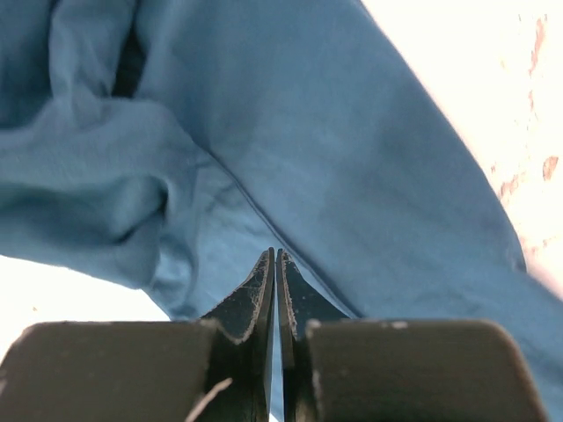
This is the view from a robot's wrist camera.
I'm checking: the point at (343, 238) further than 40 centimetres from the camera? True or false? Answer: False.
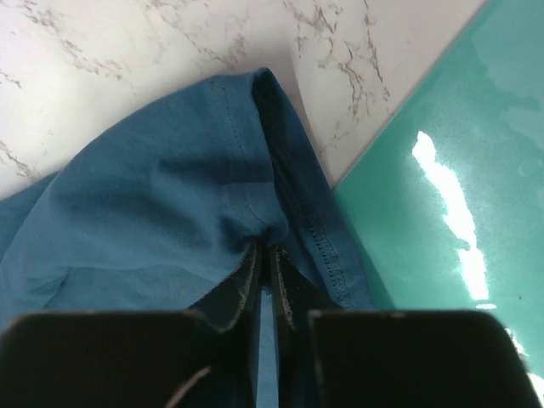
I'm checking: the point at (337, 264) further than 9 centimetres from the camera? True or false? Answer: True.
